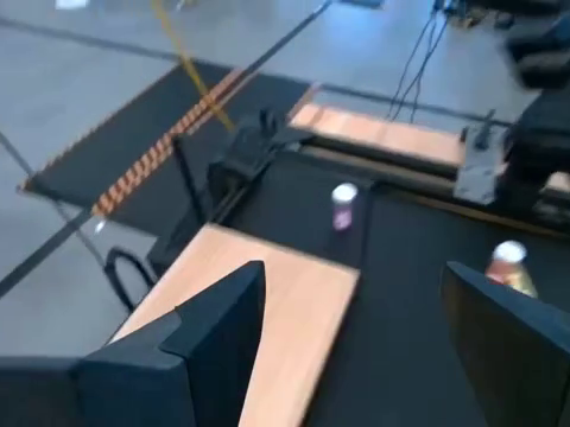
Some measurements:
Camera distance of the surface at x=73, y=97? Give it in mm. It's roughly 2619 millimeters from the lens.
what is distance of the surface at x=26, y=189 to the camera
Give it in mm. About 1992 millimeters from the camera.
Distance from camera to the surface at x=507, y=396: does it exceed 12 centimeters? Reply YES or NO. NO
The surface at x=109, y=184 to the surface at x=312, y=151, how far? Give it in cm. The distance is about 163.4 centimeters.
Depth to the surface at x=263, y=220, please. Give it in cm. About 53.7 centimeters.
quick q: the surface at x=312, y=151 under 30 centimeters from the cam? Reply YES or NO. NO
